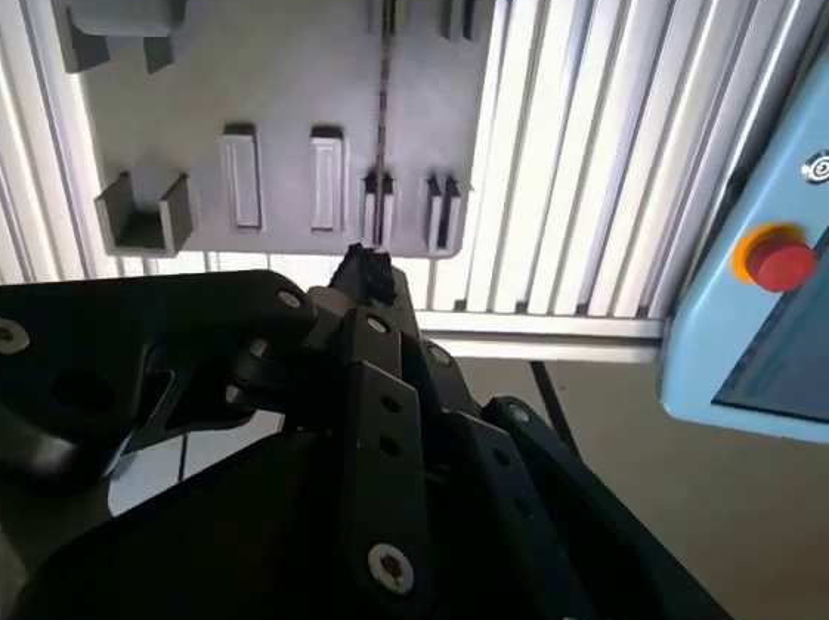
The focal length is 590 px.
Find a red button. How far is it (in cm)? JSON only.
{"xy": [780, 263], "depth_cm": 30.1}
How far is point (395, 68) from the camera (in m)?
0.295
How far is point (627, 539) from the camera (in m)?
0.089
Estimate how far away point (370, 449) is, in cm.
7.9
